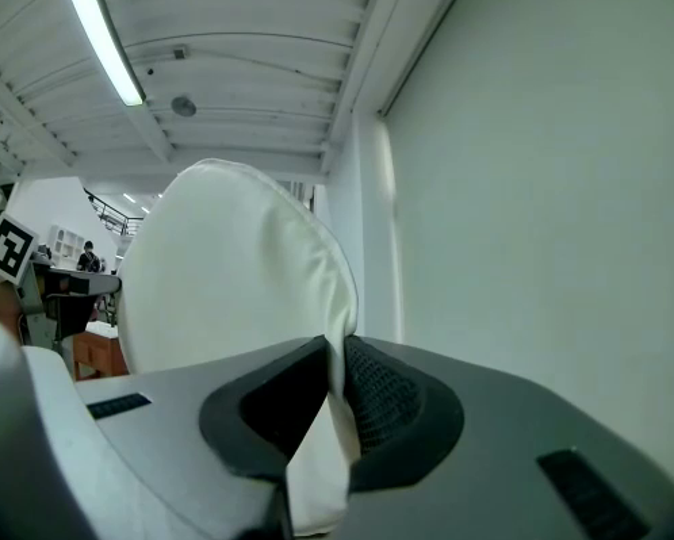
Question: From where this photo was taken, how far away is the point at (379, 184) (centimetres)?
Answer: 114.0 cm.

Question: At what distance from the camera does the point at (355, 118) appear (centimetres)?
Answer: 122.1 cm.

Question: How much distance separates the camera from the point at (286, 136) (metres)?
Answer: 1.807 m.

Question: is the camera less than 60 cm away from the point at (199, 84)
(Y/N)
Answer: N.

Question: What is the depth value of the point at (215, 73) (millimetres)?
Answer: 1000 mm.

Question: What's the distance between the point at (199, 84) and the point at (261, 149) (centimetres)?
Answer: 98.0 cm.

